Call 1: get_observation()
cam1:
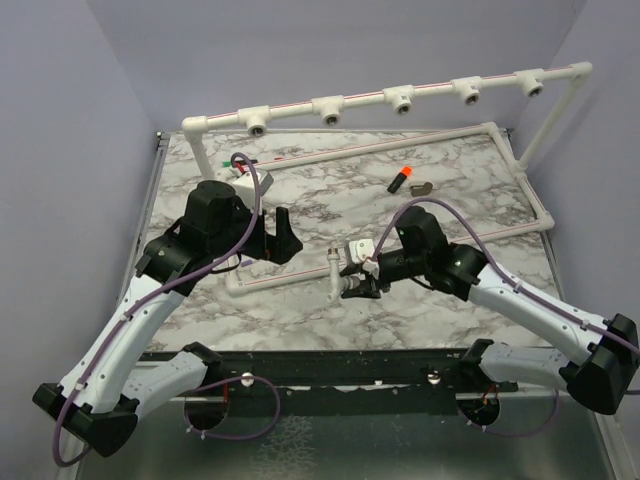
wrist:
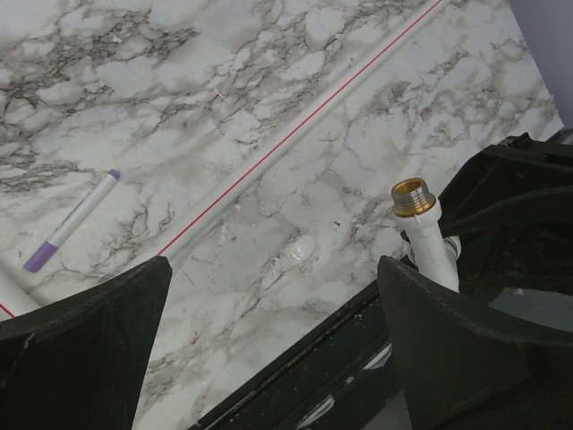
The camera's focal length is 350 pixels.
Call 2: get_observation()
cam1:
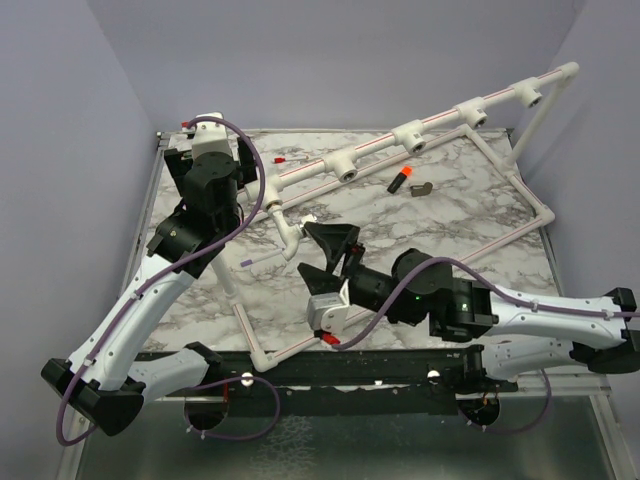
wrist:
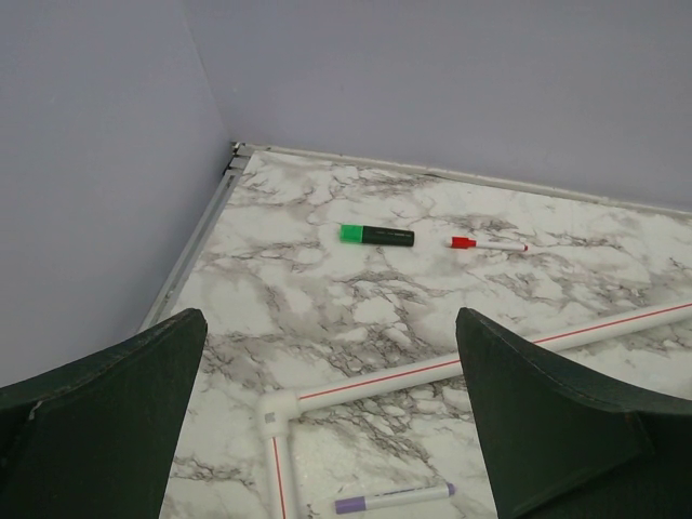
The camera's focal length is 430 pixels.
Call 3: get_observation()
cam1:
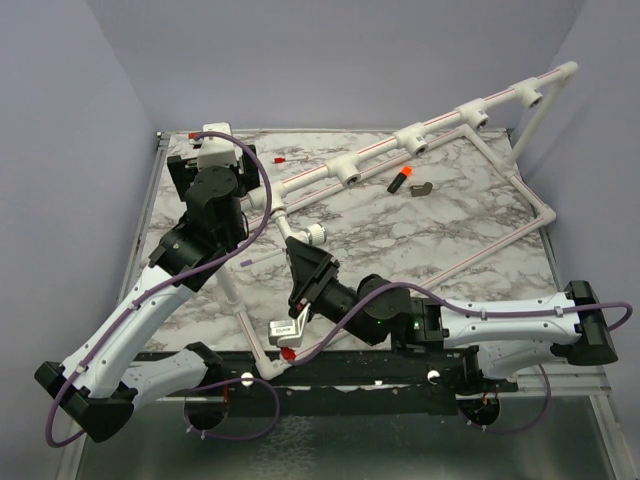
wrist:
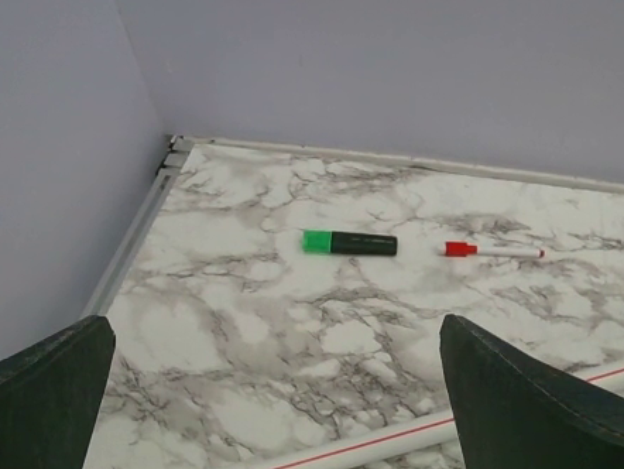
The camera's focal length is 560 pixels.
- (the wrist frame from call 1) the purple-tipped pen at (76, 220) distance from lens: 34.6 cm
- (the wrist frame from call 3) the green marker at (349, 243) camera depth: 61.5 cm
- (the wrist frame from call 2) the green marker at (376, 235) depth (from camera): 59.8 cm
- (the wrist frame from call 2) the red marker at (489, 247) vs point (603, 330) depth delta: 9.5 cm
